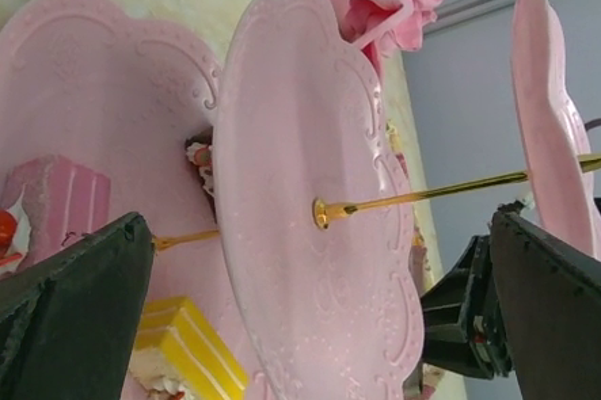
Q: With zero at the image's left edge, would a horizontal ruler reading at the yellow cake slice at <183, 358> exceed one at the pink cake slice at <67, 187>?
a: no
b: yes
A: b
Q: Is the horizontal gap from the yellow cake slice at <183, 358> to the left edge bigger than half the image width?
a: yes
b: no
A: b
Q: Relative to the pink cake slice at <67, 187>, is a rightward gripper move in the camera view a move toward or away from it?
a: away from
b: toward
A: a
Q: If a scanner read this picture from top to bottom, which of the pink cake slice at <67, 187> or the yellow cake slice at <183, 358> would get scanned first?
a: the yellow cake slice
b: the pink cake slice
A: b
